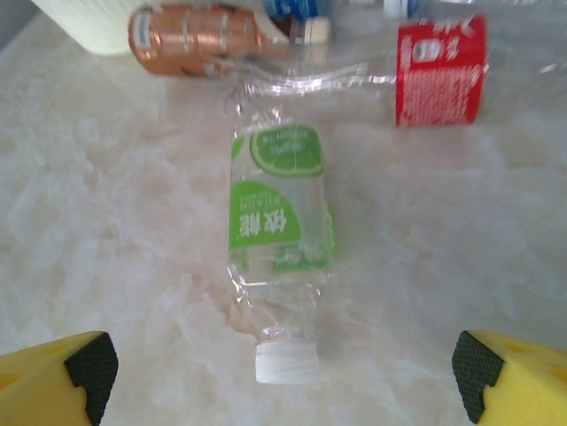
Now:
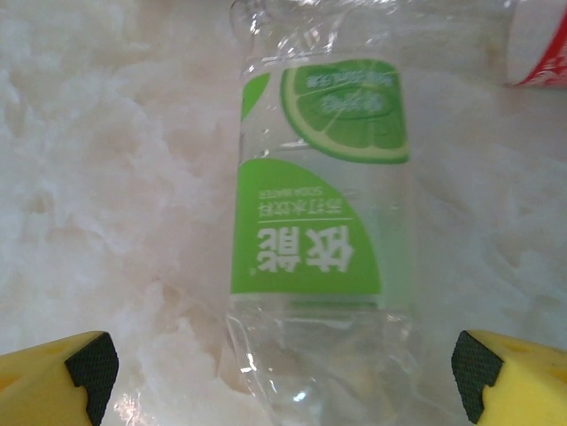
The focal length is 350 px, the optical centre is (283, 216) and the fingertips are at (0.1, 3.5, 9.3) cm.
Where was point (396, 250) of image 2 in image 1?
[311, 219]
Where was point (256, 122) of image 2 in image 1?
[237, 162]
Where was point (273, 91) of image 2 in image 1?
[246, 146]
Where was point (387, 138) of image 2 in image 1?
[305, 163]
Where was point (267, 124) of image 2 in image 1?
[243, 162]
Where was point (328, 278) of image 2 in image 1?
[274, 234]
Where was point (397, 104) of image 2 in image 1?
[312, 145]
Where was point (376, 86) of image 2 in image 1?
[298, 138]
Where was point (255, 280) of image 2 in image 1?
[239, 241]
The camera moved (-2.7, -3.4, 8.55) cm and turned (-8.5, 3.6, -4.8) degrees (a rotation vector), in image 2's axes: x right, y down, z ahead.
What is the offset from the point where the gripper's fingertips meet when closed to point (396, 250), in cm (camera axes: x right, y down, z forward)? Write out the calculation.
Match in image 1: (311, 219)
Lens distortion: small
Without the rotation = (311, 219) rotated by (8.5, -3.6, 4.8) degrees = (291, 168)
Disparity in x = 291 - 396 = -105 px
Pixels from centre = 291 - 283 = 8 px
Depth = (focal length × move right - pixels from centre × move ahead) / disparity = (350 × (-2.7) - 8 × 8.55) / (-105) = (-945 - 68.4) / (-105) = -1013.4 / (-105) = 9.7 cm
Right of the camera = (x - centre x) × depth / focal length = (396 - 283) × 9.7 / 350 = 3.1 cm
Down from the camera = (y - centre y) × depth / focal length = (250 - 216) × 9.7 / 350 = 0.9 cm
Offset = (right, down, depth) - fingertips = (3.1, 0.9, 9.7) - (0.1, 3.5, 9.3) = (3.0, -2.6, 0.4) cm
Would the fingertips close on that exact spot? no
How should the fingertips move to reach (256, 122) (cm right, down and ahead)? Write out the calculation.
Match in image 1: (237, 162)
Lens distortion: small
Without the rotation = (237, 162) rotated by (8.5, -3.6, 4.8) degrees = (219, 102)
Disparity in x = 219 - 256 = -37 px
Pixels from centre = 219 - 283 = -64 px
Depth = (focal length × move right - pixels from centre × move ahead) / disparity = (350 × (-2.7) - (-64) × 8.55) / (-37) = (-945 - (-547.2)) / (-37) = -397.8 / (-37) = 10.8 cm
Right of the camera = (x - centre x) × depth / focal length = (256 - 283) × 10.8 / 350 = -0.8 cm
Down from the camera = (y - centre y) × depth / focal length = (122 - 216) × 10.8 / 350 = -2.9 cm
Offset = (right, down, depth) - fingertips = (-0.8, -2.9, 10.8) - (0.1, 3.5, 9.3) = (-0.9, -6.4, 1.5) cm
Would the fingertips close on that exact spot? no
